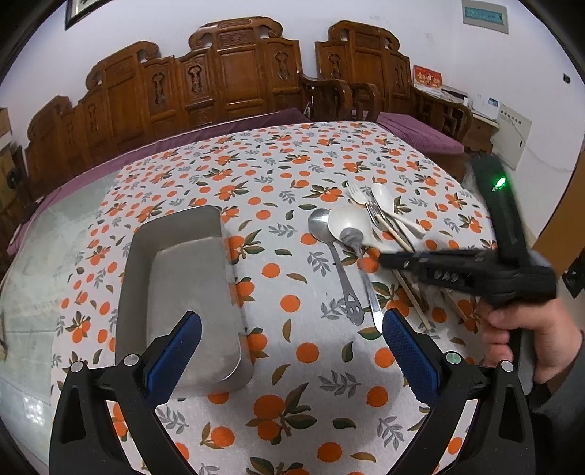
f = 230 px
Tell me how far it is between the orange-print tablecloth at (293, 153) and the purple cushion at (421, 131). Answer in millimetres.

Around 860 millimetres.

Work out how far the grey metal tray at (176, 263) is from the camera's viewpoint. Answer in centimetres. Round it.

Estimated at 27 centimetres.

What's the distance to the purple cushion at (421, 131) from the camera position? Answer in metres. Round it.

Approximately 0.89 metres.

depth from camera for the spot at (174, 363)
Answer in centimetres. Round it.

It's about 8 centimetres away.

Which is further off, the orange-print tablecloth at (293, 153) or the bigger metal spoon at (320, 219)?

That would be the orange-print tablecloth.

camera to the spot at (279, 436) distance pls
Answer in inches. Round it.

It's roughly 6 inches from the lens.

